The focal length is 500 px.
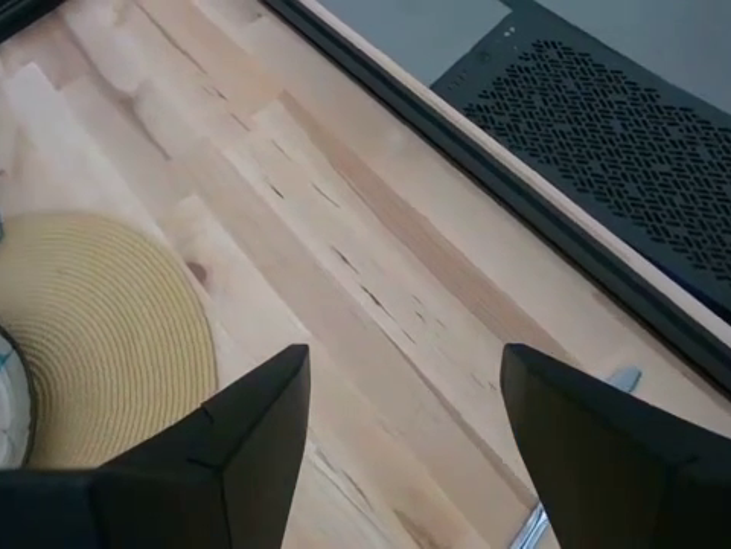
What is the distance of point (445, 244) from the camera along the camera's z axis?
0.398m

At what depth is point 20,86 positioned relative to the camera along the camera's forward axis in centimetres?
53.2

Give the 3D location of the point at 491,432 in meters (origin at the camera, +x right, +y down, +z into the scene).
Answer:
(0.087, 0.109, 0.341)

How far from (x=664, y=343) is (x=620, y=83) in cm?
49.0

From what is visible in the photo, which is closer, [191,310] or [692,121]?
[191,310]

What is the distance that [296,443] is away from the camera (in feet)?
0.297

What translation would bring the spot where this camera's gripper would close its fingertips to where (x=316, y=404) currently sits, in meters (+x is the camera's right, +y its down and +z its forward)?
(-0.046, 0.077, 0.253)

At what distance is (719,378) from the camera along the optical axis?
331 mm

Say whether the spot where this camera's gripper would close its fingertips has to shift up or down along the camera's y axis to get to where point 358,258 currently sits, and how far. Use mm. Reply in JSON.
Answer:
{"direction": "up", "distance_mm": 32}

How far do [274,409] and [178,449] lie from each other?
0.017m

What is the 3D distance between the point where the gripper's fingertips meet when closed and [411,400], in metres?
0.258

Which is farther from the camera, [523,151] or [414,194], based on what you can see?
[523,151]

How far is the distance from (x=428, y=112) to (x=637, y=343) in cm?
25.1

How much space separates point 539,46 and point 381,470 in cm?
66.4

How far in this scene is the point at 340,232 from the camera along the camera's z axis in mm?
414

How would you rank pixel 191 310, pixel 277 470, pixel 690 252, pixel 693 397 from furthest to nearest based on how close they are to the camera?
pixel 690 252 > pixel 191 310 > pixel 693 397 > pixel 277 470

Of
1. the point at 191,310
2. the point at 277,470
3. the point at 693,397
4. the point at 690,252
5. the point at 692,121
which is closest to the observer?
the point at 277,470

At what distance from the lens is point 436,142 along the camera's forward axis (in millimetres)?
430

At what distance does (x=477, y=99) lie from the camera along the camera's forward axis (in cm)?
71.1

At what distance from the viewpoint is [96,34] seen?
54.9cm

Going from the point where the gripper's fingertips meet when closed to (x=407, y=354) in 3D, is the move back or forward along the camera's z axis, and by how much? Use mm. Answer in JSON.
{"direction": "forward", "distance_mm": 259}

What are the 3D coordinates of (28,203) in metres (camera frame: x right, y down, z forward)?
(-0.325, -0.068, 0.468)

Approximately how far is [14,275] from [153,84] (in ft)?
0.756

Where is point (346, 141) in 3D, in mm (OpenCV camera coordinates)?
(-17, -121, 449)

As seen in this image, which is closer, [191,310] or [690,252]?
[191,310]

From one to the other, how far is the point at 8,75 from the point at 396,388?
55.1 cm

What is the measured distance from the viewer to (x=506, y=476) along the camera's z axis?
0.330 m
